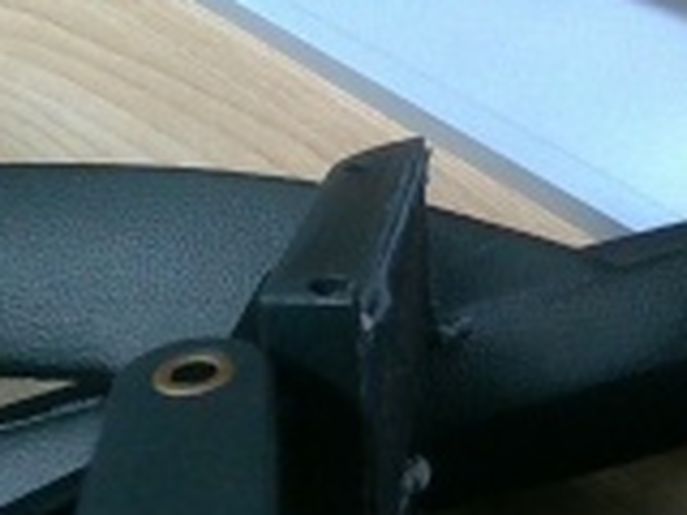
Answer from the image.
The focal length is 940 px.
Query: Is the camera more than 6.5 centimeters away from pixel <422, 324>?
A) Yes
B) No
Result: A
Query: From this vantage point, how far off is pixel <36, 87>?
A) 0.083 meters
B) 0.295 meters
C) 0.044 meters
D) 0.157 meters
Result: B
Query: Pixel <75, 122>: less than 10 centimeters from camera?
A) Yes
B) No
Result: B
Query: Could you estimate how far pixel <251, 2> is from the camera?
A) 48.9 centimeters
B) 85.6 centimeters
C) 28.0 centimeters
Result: C
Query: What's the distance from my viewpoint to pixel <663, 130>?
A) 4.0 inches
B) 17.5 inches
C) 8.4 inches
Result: C
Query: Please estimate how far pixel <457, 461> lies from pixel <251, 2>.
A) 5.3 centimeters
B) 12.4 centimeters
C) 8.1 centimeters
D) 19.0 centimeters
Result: D
